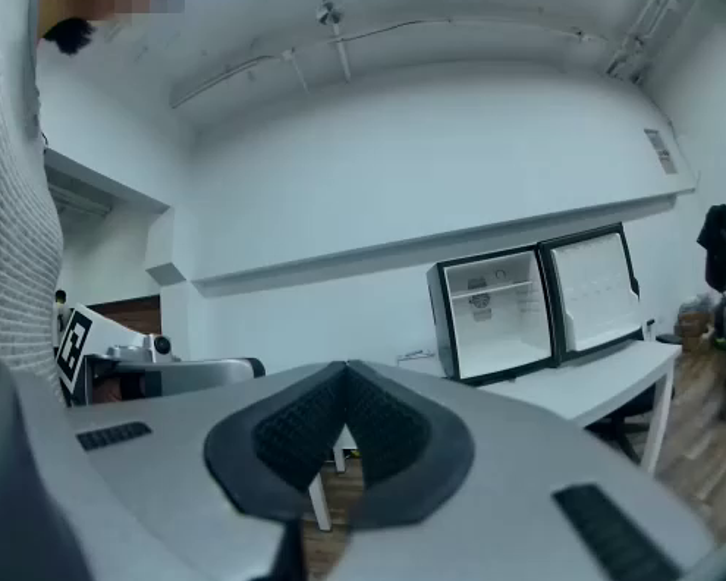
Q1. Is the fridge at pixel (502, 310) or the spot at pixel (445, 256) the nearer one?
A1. The fridge at pixel (502, 310)

